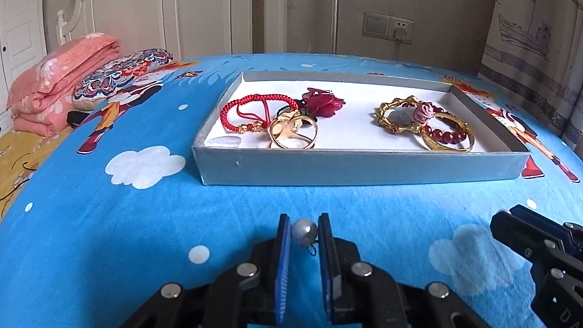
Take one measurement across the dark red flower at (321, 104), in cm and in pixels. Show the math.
Actual span: about 3.9 cm
Opposite edges: (305, 92), (335, 114)
Span in pixels = sqrt((335 - 305)^2 + (114 - 92)^2) = 37 px
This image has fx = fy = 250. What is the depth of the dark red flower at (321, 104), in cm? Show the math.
Distance from the camera = focal length * actual span / span in pixels = 250 * 3.9 / 37 = 26.4 cm
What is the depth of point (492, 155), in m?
0.16
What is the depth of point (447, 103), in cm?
30.6
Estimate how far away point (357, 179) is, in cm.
17.0
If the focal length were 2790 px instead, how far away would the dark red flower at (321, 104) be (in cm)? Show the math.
Distance from the camera = focal length * actual span / span in pixels = 2790 * 3.9 / 37 = 294.1 cm
